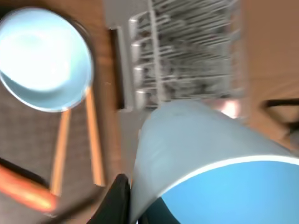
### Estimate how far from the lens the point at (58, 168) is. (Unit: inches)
11.3 inches

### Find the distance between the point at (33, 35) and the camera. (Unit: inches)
9.7 inches

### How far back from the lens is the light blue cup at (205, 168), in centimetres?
6.3 centimetres

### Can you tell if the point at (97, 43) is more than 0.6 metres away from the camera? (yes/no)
no

